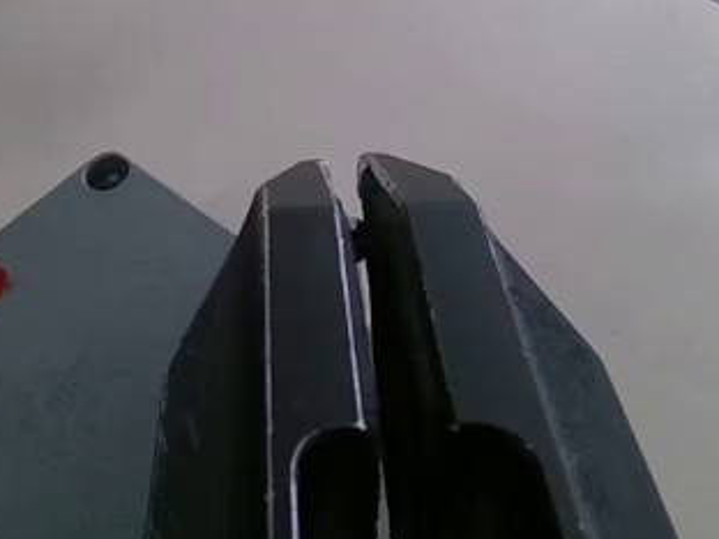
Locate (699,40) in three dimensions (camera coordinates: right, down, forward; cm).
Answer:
(8.7, -5.9, 23.5)

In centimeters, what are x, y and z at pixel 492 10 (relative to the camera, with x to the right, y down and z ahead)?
(3.6, -7.1, 24.6)

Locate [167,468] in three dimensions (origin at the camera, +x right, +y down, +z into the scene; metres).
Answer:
(-0.014, 0.014, 0.064)

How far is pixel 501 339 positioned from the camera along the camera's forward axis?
0.069m

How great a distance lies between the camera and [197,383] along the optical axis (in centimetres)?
6.8

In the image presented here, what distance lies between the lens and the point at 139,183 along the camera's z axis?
137mm

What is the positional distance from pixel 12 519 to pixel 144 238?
0.043 meters

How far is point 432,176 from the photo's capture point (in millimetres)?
84

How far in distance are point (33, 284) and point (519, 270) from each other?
0.082 m

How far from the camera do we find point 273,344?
0.219 ft

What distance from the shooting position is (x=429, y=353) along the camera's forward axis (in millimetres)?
68

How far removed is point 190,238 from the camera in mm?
132

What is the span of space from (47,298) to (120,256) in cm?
1.2

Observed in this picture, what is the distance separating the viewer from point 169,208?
0.135 m

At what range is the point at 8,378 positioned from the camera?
122mm
